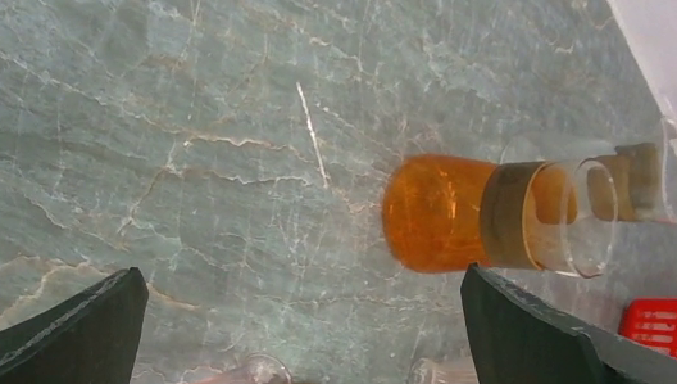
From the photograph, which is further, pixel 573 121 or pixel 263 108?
pixel 573 121

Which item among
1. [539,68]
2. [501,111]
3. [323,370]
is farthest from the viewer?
[539,68]

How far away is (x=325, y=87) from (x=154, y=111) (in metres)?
0.120

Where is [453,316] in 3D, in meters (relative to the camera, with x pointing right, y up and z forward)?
(0.094, -0.102, 0.456)

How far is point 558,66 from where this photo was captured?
1.903 feet

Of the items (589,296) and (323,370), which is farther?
(589,296)

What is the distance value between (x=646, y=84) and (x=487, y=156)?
0.387 metres

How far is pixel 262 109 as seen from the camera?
0.329 meters

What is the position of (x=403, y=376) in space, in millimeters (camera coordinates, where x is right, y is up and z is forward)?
(48, -139, 414)

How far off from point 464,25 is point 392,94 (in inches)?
4.37

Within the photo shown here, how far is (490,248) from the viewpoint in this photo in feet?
1.149

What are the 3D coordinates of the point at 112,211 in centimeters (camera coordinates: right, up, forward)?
(-11.2, -1.0, 26.8)

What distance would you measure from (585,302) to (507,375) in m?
0.568

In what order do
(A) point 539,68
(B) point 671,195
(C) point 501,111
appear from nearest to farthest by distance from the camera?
(B) point 671,195, (C) point 501,111, (A) point 539,68

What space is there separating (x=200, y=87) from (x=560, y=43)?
424 mm

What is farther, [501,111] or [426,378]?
[501,111]

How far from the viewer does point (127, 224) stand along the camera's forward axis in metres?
0.273

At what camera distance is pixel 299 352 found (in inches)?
13.66

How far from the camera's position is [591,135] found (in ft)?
2.079

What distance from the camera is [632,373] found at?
0.080m

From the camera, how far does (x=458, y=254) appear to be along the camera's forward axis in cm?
37.3

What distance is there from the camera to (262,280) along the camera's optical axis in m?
0.328

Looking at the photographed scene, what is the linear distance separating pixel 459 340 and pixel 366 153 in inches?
7.37
